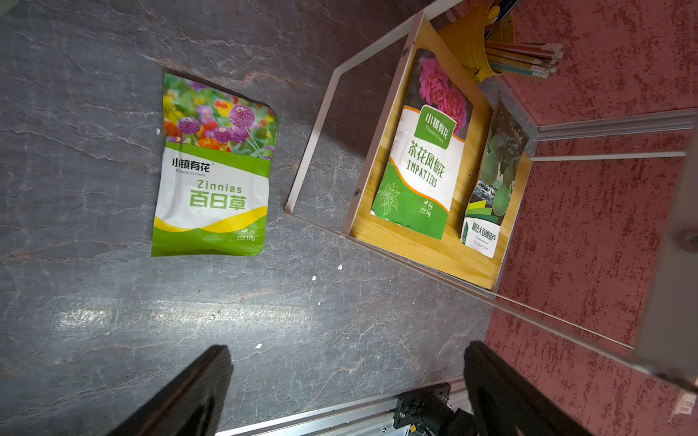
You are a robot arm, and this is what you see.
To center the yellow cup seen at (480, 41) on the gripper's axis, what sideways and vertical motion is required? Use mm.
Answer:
Right: 190 mm / up: 139 mm.
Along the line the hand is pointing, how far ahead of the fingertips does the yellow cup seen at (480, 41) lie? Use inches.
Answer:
13.9 in.
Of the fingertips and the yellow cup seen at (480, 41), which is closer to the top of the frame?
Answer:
The yellow cup seen at (480, 41).
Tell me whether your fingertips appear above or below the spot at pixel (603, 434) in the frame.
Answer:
Above.
